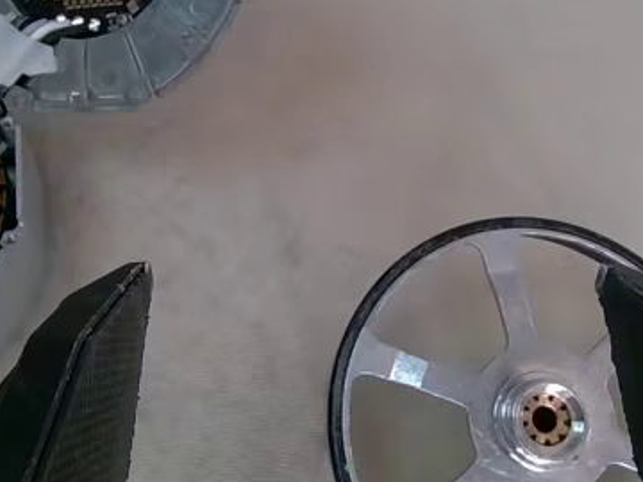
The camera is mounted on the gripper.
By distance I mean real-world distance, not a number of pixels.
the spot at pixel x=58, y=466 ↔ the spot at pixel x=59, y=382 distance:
0.9 cm
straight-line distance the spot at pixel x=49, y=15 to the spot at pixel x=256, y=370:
10.0 cm
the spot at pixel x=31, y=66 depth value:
16.2 cm
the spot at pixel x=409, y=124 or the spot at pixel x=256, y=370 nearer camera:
the spot at pixel x=256, y=370
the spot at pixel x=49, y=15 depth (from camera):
16.6 cm
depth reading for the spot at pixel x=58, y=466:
6.8 cm
